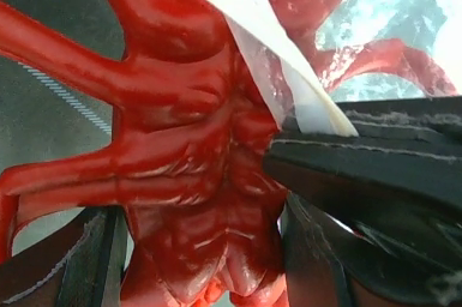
fingertip distance (the red lobster) ... 4.7 cm
